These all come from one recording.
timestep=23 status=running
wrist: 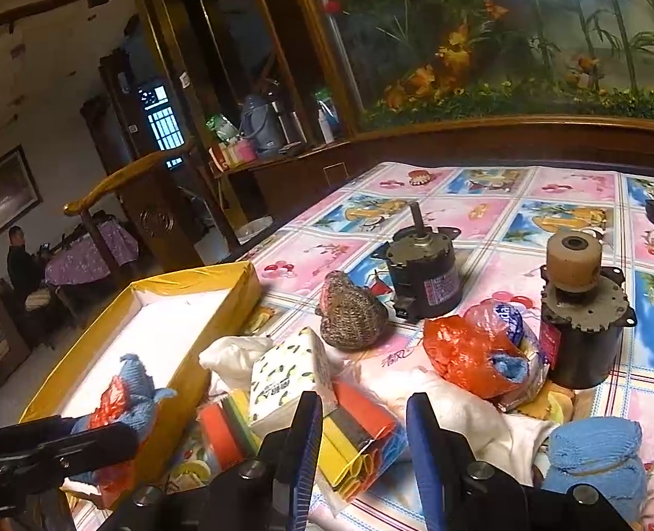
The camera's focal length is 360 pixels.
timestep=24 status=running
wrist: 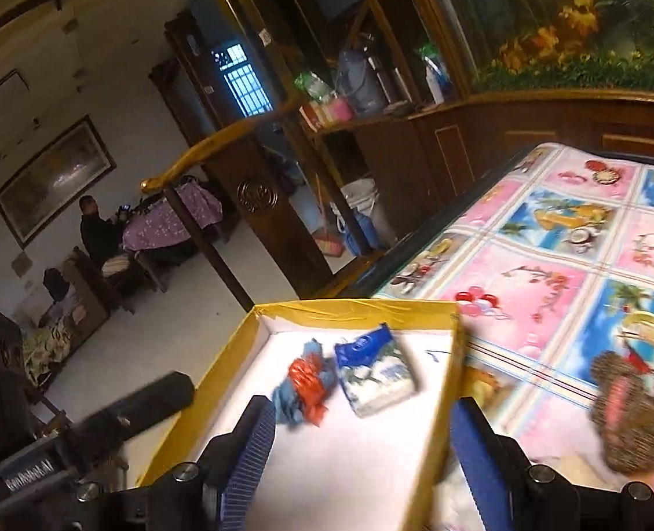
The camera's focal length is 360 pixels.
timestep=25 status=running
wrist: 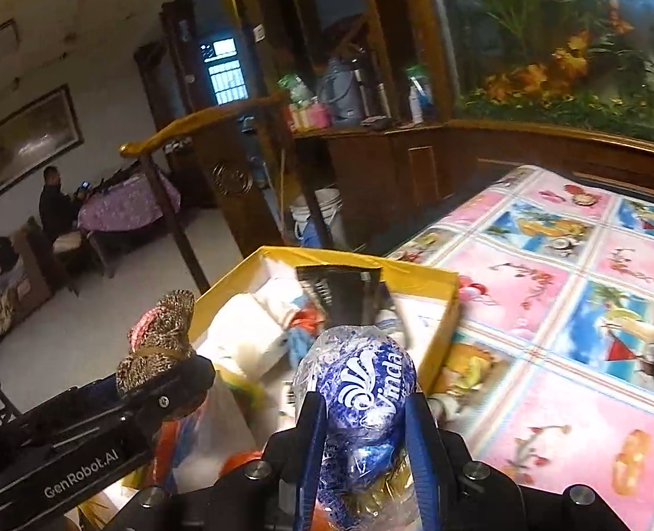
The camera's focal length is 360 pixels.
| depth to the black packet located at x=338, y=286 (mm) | 271 |
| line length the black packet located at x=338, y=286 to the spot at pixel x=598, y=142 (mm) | 1189 |
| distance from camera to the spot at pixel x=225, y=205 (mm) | 865 |
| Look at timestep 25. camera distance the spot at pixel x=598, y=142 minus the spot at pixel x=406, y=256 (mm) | 487 |
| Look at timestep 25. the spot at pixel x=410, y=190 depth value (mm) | 1579 |
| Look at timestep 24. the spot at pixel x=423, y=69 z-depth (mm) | 1395 |
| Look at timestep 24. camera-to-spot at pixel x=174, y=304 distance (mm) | 3029 |
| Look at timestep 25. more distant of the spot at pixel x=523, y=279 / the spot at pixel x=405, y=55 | spot at pixel x=405, y=55 |
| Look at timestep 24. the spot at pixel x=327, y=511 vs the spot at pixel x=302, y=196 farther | spot at pixel x=302, y=196 |
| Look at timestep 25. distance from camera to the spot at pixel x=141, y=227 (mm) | 3351 |
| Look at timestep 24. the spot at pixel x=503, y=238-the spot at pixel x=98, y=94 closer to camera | spot at pixel x=503, y=238 |
